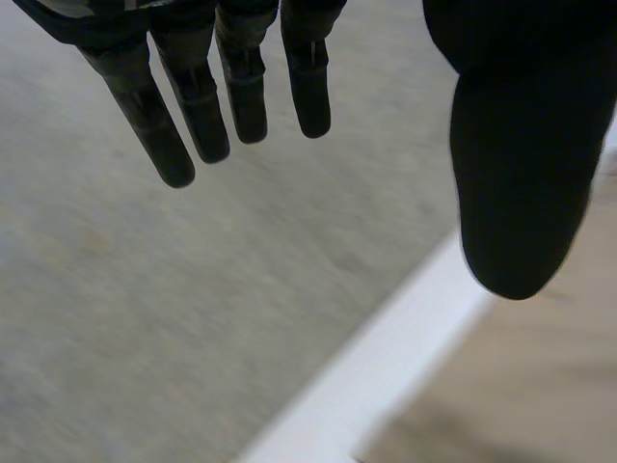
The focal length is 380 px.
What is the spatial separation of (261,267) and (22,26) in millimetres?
515

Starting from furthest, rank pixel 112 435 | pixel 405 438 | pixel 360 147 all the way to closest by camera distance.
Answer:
pixel 360 147, pixel 112 435, pixel 405 438

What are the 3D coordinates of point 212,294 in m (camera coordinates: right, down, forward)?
(-0.156, 0.096, 0.607)

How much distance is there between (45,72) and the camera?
570mm

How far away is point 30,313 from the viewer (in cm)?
54.4

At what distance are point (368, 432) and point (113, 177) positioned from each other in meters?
0.51

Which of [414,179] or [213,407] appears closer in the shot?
[213,407]

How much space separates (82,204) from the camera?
570mm

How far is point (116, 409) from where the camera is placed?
0.56 metres

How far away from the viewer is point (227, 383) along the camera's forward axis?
0.60m

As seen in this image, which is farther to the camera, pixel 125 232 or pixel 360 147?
pixel 360 147

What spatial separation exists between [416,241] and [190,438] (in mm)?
504

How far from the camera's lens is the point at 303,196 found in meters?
0.66

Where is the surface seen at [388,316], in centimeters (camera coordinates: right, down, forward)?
(13.3, 13.8, 63.4)

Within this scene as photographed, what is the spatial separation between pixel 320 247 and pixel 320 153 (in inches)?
6.49

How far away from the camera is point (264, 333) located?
0.62 metres

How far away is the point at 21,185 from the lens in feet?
1.81

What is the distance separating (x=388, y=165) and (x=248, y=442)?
53.2 centimetres

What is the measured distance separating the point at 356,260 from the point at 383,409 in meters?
0.28

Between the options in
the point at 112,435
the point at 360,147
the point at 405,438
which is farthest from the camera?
the point at 360,147

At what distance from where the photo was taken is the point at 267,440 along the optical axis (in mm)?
589

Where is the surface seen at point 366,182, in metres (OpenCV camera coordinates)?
(0.104, -0.094, 0.686)

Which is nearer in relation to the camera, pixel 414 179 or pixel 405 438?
pixel 405 438
